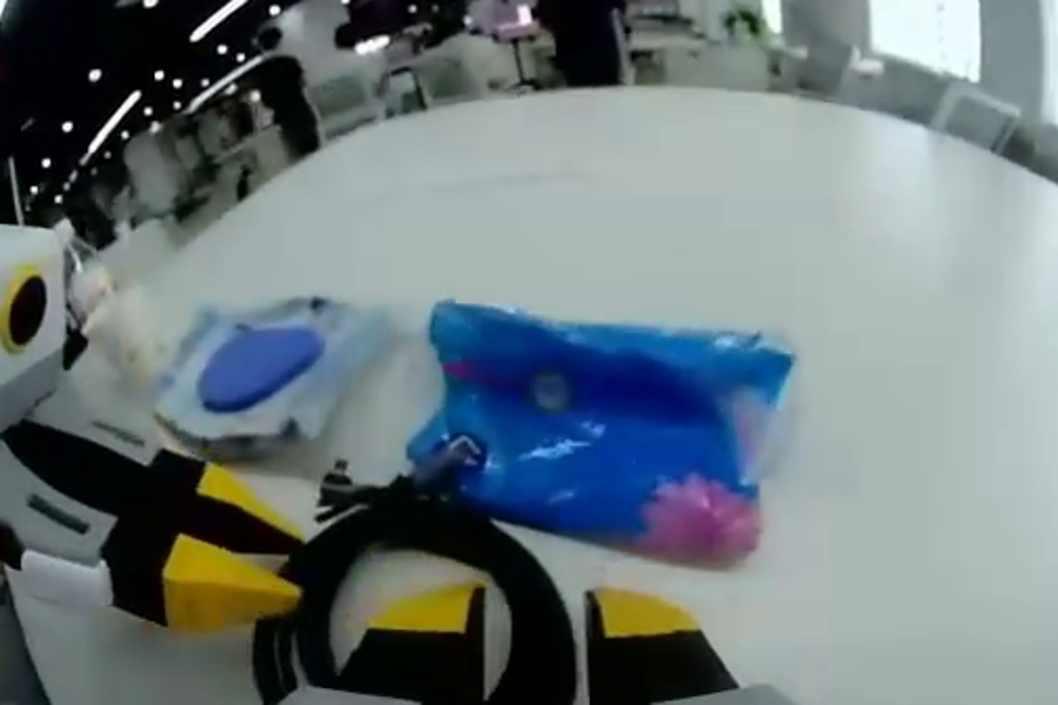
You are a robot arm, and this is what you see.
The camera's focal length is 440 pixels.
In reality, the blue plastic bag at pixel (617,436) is 0.074 m wide.
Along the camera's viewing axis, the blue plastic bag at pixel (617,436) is 0.154 m out.
